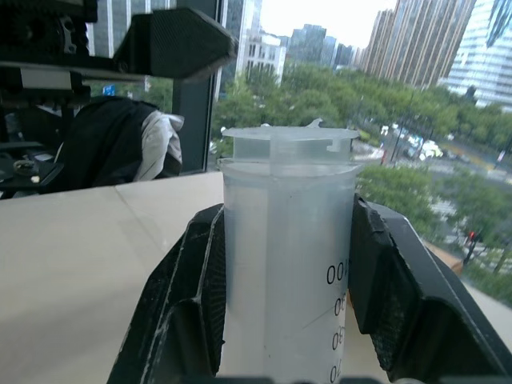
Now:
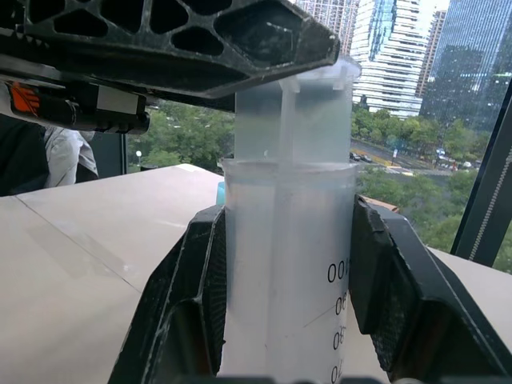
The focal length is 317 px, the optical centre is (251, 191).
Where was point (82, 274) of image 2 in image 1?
hidden
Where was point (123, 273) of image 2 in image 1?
hidden
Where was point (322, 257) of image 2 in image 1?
moved
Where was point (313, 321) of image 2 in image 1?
moved
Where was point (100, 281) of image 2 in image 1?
hidden
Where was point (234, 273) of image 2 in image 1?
moved
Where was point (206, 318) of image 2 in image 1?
on the gripper
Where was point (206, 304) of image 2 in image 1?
on the gripper
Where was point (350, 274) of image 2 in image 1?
on the gripper
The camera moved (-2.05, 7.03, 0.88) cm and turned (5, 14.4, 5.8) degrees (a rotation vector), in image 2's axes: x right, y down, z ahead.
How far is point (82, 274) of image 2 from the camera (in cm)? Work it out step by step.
Match in image 1: hidden, so can't triangulate
Depth: about 35.4 cm
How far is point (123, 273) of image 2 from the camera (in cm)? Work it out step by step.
Match in image 1: hidden, so can't triangulate
Depth: about 36.1 cm
